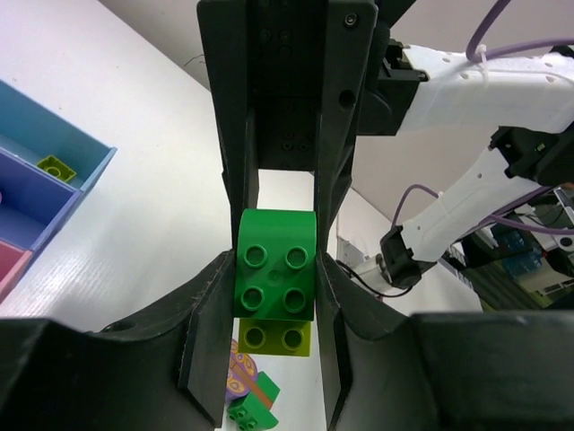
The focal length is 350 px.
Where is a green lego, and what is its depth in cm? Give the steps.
Location: (274, 263)
Endpoints: (273, 320), (278, 210)
Size in the image = √((278 − 273)² + (320 − 210)²) = 110 px
Actual size ≈ 4.5 cm
Distance from the camera = focal length × actual size / size in the image = 350 × 4.5 / 110 = 14.3 cm
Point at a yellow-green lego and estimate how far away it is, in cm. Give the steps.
Location: (274, 338)
Endpoints: (239, 335), (310, 339)
Size in the image = √((310 − 239)² + (339 − 335)²) = 71 px
Actual size ≈ 2.9 cm
Distance from the camera = focal length × actual size / size in the image = 350 × 2.9 / 71 = 14.3 cm
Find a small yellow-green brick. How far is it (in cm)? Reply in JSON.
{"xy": [56, 167], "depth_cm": 37.9}
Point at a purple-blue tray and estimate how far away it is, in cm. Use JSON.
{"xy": [27, 202], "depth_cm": 33.9}
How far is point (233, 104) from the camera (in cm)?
16.6
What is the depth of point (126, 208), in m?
0.437
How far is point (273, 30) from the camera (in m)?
0.169
